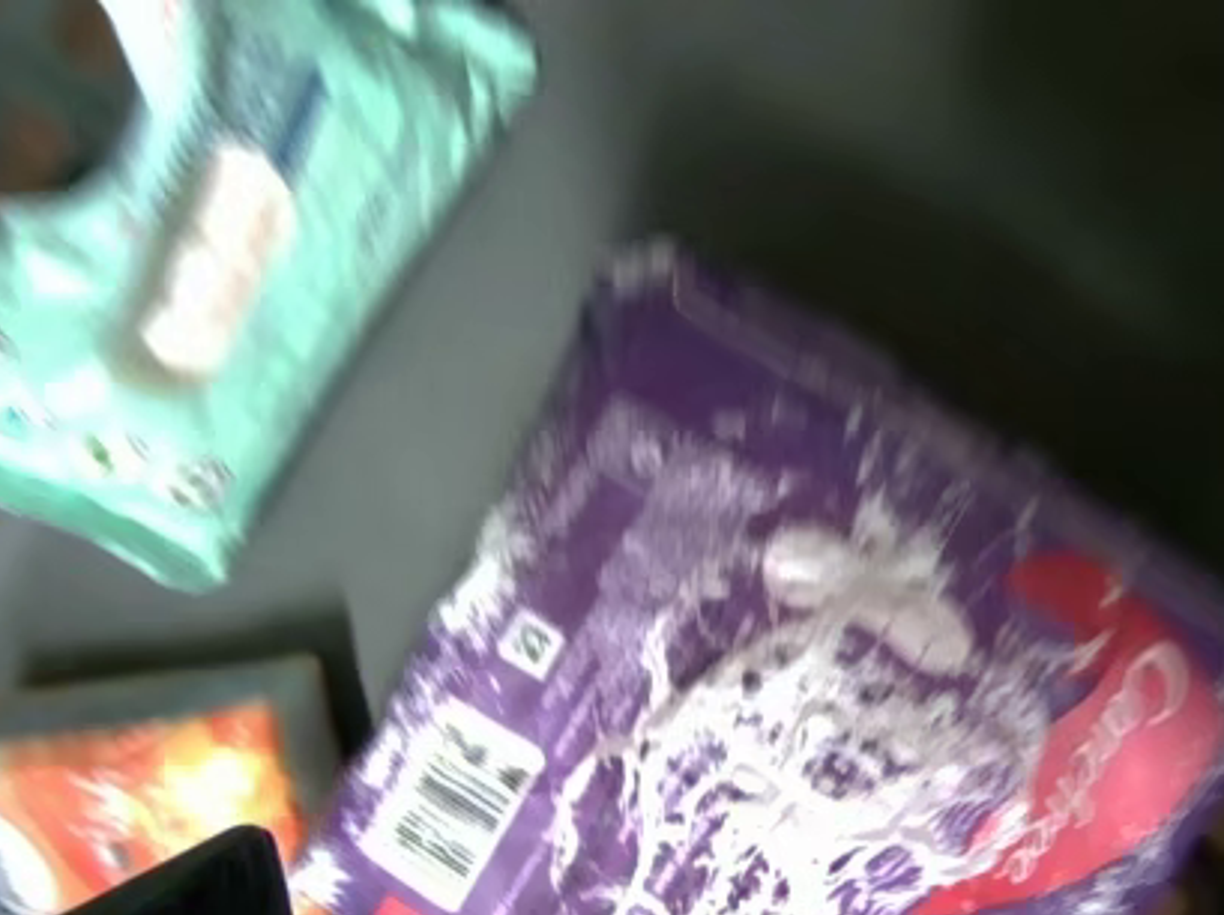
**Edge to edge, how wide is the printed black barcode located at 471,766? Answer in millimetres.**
18 mm

